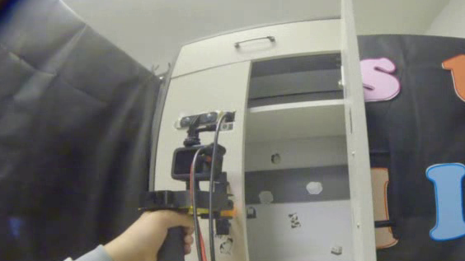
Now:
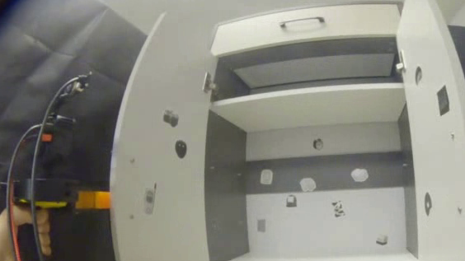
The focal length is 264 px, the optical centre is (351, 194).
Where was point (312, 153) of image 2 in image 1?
[269, 167]
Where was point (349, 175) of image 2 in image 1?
[305, 188]
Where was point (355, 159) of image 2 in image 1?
[311, 172]
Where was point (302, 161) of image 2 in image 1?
[261, 175]
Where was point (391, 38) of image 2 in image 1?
[338, 54]
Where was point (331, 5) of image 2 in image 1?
[284, 23]
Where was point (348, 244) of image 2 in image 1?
[304, 253]
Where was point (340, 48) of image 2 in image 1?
[291, 66]
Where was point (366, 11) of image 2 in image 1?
[317, 28]
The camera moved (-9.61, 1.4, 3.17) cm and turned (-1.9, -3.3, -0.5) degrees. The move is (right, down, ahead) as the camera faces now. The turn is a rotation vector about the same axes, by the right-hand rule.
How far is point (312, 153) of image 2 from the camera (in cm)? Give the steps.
Same point in image 1: (269, 167)
Lens distortion: too large to triangulate
Depth: about 81.5 cm
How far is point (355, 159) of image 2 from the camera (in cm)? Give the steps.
Same point in image 1: (311, 172)
Lens distortion: too large to triangulate
Depth: about 81.2 cm
